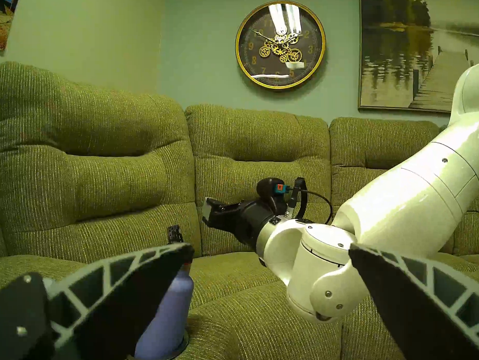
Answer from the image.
Prompt: Which way should the wrist shift in the image, left or right, to go from hovering above the round clock at pixel [279, 44] to hovering above the bottle at pixel [162, 338]?
A. left
B. right
Response: A

Prompt: Explaining to a person looking back at the camera: is the round clock at pixel [279, 44] on their left or right relative to the bottle at pixel [162, 338]?
A. right
B. left
Response: B

Prompt: After a quarter turn clockwise of the image, which of the round clock at pixel [279, 44] or the bottle at pixel [162, 338] lies closer to the left edge?
A. the bottle
B. the round clock
Response: A

Prompt: If fog creeps into the image from the top edge, which of the round clock at pixel [279, 44] or the bottle at pixel [162, 338] is swallowed first?
A. the bottle
B. the round clock
Response: B

